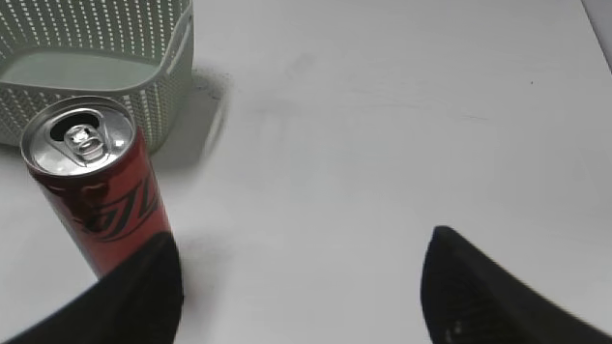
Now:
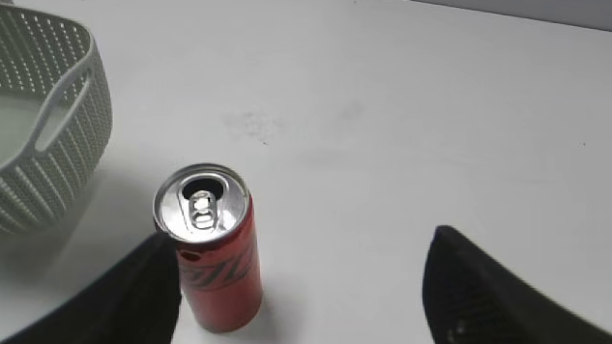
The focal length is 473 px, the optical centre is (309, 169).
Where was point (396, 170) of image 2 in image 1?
[351, 117]
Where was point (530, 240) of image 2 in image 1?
[484, 173]
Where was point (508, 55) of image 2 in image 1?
[451, 8]
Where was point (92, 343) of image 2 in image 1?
on the gripper
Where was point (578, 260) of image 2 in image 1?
[531, 189]
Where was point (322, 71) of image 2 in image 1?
[269, 27]
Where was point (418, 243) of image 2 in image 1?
[377, 184]
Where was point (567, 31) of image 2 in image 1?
out of view
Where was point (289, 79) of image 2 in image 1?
[235, 37]
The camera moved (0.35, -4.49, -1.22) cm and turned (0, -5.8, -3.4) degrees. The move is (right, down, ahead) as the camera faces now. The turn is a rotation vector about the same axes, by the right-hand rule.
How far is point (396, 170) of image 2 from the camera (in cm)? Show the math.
Match in image 1: (351, 117)
Lens distortion: small
With the camera's turn undone = (351, 117) rotated by (0, 5.8, 3.4) degrees = (403, 120)
Parallax in y = 120 - 170 = -50 px
Pixels from centre = 120 - 169 = -49 px
Depth = (focal length * move down - pixels from centre * move ahead) / parallax = (473 * (-4.49) - (-49) * (-1.22)) / (-50) = (-2123.77 - 59.78) / (-50) = -2183.55 / (-50) = 43.7 cm
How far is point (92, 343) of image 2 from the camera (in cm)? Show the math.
Match in image 1: it moves with the camera, so can't triangulate
Estimated depth ≈ 7.3 cm
